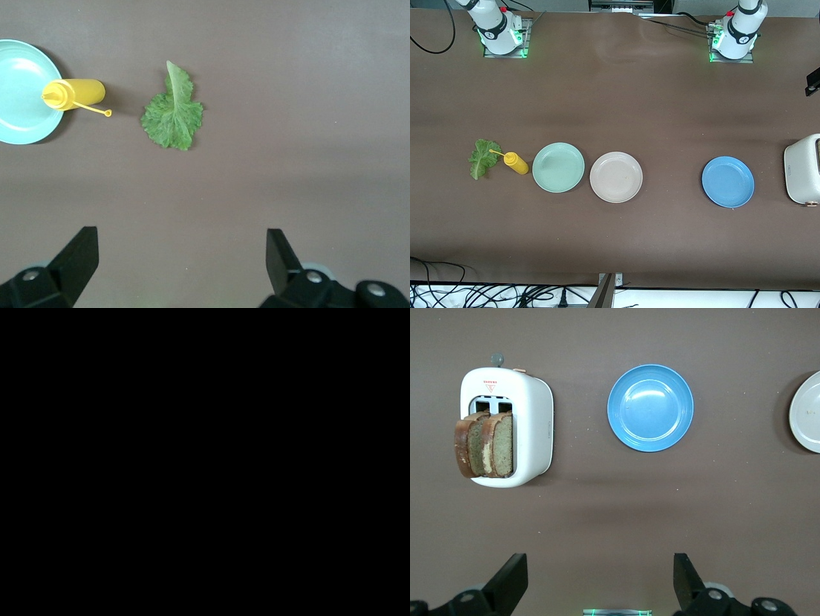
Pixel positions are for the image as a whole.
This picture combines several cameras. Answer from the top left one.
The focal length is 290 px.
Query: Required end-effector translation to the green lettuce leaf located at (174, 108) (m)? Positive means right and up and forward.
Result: [-0.043, +0.056, +0.403]
